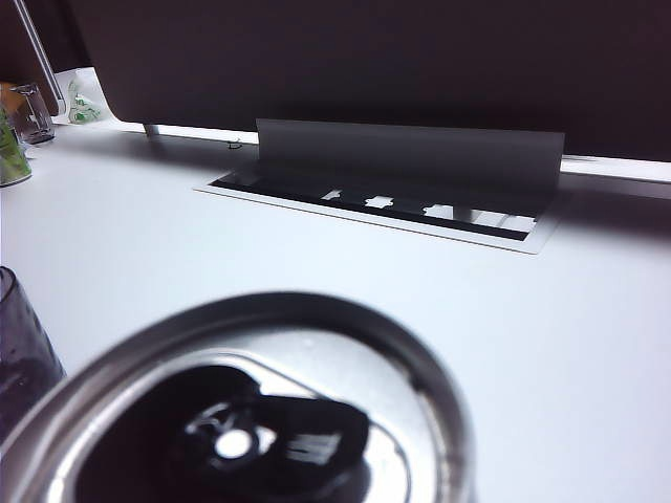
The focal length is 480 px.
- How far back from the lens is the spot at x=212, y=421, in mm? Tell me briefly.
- The distance between the lens and the spot at x=212, y=421 is 248 mm.
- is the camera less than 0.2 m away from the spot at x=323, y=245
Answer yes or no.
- No.
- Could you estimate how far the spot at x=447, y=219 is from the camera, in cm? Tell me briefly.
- The spot at x=447, y=219 has a depth from the camera of 40.2 cm.
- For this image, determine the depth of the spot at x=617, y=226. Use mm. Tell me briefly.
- The depth of the spot at x=617, y=226 is 357 mm.
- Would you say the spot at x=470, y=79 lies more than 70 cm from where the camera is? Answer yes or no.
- No.
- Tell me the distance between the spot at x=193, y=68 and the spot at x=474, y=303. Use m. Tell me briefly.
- Measured in 3D, the distance from the spot at x=193, y=68 to the spot at x=474, y=303 is 0.527 m.
